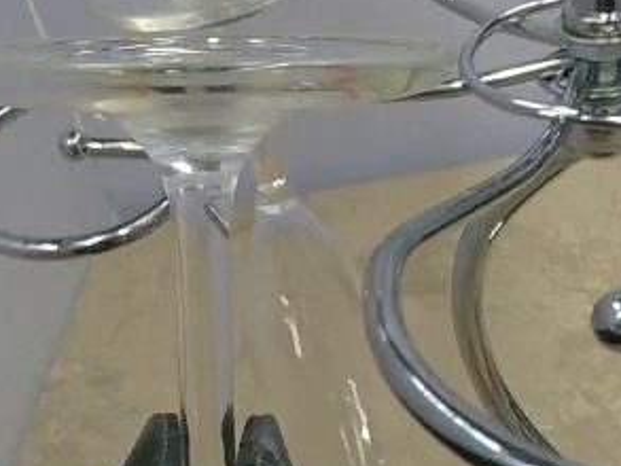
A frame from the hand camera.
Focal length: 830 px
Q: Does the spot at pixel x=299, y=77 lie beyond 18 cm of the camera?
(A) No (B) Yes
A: (A) No
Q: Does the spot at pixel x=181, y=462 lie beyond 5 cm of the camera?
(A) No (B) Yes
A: (B) Yes
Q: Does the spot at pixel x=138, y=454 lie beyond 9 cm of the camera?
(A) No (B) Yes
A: (B) Yes
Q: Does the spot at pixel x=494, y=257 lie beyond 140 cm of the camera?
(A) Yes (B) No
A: (B) No
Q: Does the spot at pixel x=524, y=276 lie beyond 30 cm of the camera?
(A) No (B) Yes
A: (B) Yes
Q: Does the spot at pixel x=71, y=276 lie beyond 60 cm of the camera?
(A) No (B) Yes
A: (B) Yes
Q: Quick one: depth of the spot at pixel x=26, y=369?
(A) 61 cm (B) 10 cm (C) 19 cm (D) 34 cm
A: (A) 61 cm
